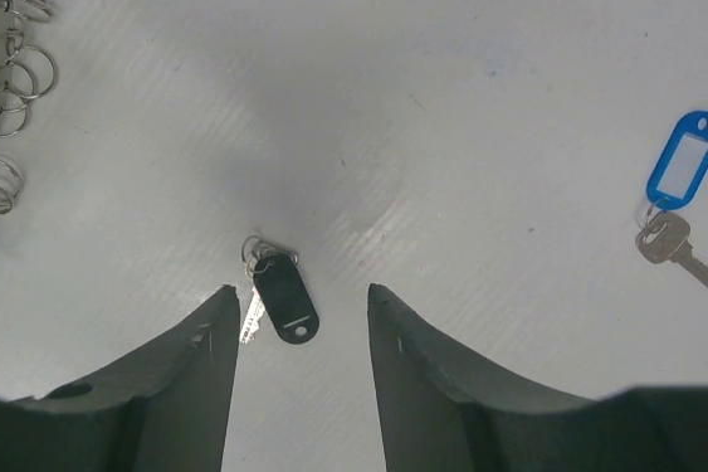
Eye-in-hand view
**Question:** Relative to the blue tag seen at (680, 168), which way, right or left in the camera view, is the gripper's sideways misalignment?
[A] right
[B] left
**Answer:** [B] left

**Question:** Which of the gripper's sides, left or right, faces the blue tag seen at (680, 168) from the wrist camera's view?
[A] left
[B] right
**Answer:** [B] right

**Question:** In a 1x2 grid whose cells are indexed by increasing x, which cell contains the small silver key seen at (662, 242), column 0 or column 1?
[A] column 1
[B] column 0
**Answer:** [A] column 1

